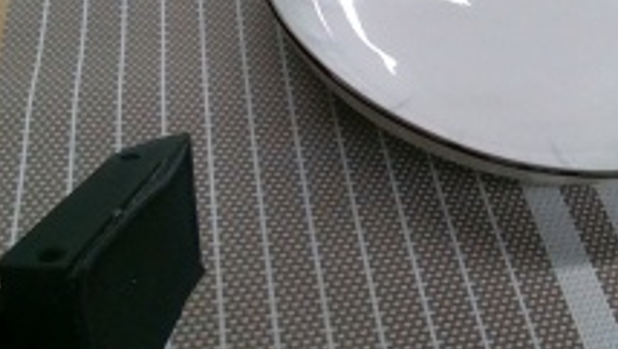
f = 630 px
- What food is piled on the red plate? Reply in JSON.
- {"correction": "The plate is white, not red, and no food is visible on it."}
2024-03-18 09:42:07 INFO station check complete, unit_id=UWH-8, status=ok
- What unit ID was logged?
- UWH-8
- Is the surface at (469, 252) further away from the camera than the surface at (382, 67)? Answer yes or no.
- No.
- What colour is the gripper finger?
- Black
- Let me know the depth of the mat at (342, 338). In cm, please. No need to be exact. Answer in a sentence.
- The camera is 16 cm from the mat at (342, 338).
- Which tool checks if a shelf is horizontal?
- A spirit level
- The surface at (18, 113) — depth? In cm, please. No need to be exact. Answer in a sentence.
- It's roughly 20 cm from the lens.
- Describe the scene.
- A shiny dish with a dark rim sits on a woven, striped surface, partly out of view at the upper right. A gripper part reaches in from the lower left.
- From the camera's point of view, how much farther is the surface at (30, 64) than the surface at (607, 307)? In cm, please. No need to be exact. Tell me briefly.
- By about 4 cm.
